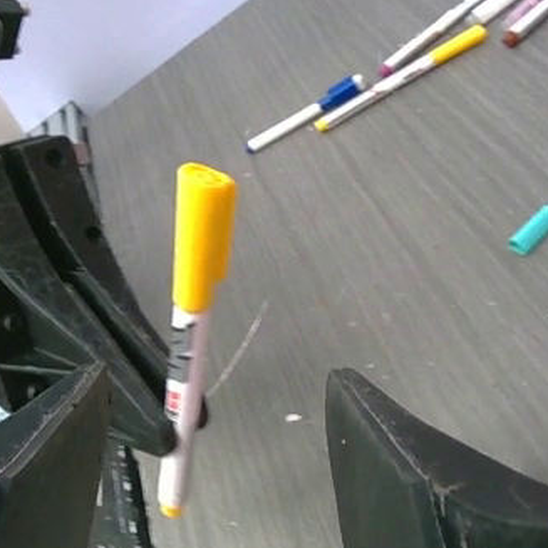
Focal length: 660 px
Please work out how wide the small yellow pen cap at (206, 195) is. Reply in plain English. 1.5 cm
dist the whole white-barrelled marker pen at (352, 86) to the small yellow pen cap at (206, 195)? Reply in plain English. Roughly 41.8 cm in a straight line.
